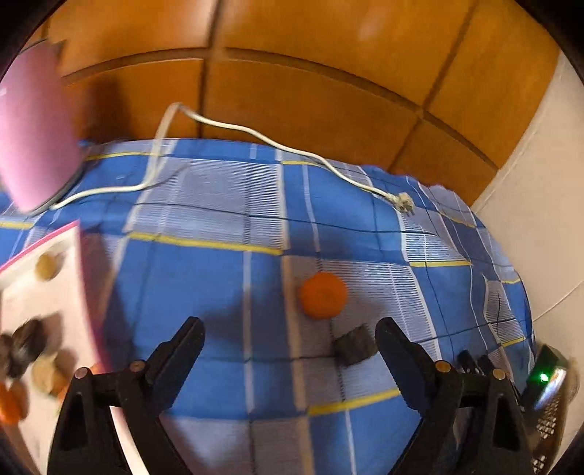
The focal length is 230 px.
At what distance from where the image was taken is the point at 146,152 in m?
0.267

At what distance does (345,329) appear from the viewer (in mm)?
202

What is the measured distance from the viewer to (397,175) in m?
0.444

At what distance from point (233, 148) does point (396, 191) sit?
0.999 ft

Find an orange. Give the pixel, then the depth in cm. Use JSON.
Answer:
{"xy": [323, 295], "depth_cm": 18.2}

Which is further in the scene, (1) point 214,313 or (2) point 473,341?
(2) point 473,341

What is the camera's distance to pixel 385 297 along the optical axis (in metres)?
0.238

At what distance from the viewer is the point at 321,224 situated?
275 mm

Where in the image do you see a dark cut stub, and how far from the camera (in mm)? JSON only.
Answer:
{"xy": [355, 344], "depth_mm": 163}

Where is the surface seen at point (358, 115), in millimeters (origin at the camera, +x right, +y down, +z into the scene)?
(121, -247, 331)

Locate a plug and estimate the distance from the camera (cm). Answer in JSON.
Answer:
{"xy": [403, 200], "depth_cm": 33.2}

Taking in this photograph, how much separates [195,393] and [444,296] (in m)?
0.323

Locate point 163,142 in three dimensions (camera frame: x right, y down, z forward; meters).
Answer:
(-0.205, -0.181, 0.289)

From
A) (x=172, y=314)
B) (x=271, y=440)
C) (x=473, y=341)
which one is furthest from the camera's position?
(x=473, y=341)

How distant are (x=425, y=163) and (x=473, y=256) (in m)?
0.235

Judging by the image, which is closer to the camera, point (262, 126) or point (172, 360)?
point (172, 360)

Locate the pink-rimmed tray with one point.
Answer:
(79, 278)

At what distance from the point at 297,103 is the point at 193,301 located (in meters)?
0.332

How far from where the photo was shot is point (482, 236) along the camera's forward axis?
41.8 centimetres

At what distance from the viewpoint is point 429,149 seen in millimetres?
387

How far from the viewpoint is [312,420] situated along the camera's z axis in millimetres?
143

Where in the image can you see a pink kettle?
[33, 128]
